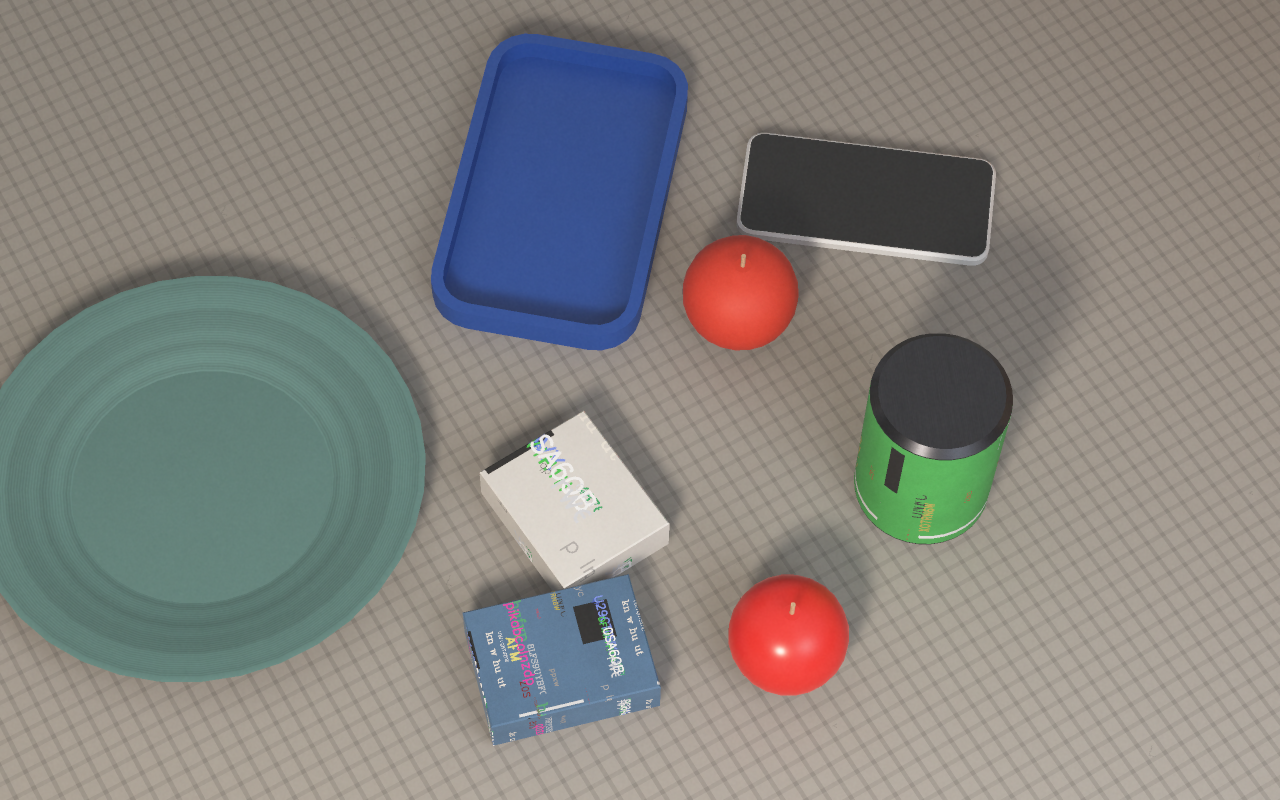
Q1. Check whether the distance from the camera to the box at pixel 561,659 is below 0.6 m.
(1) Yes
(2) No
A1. 2

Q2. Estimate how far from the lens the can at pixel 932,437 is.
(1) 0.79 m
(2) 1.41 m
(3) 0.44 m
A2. 2

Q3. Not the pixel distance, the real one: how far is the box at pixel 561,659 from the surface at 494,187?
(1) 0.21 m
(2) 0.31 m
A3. 2

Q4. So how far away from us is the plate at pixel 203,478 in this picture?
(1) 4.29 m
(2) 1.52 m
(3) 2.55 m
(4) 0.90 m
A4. 2

